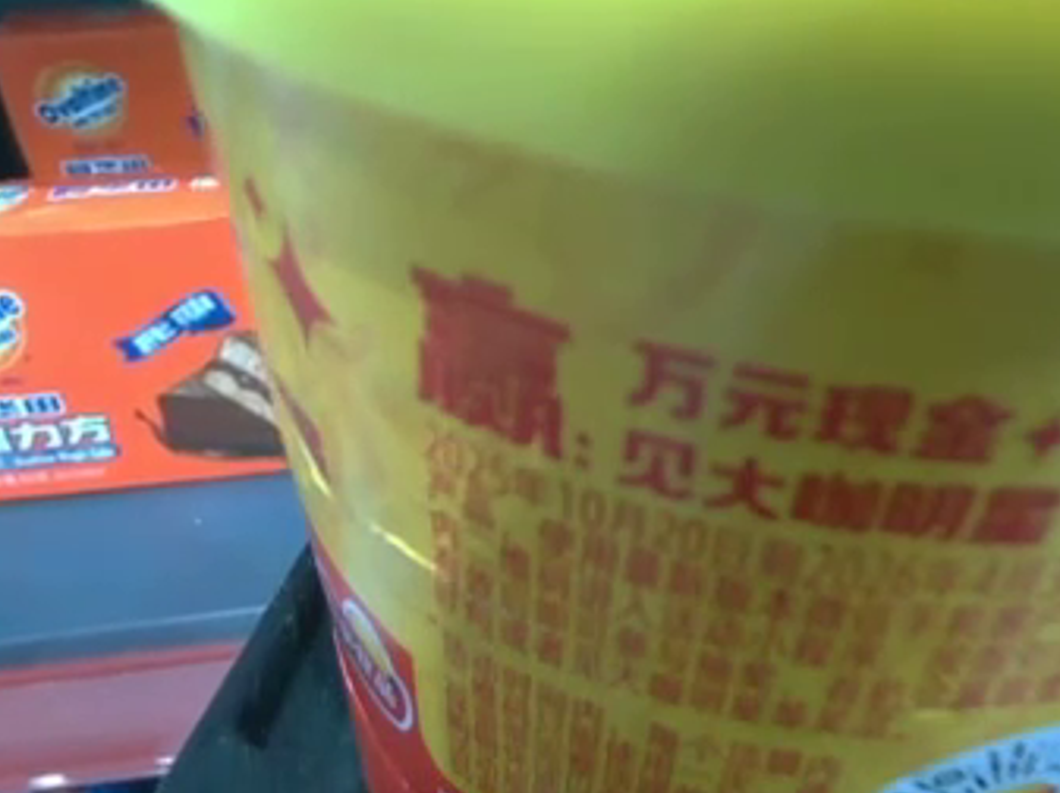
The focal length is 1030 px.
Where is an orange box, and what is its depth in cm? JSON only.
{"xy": [39, 303], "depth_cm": 30.7}
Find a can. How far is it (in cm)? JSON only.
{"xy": [891, 278], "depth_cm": 3.6}
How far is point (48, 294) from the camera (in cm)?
30.6
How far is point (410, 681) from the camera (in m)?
0.062
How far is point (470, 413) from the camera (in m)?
0.046
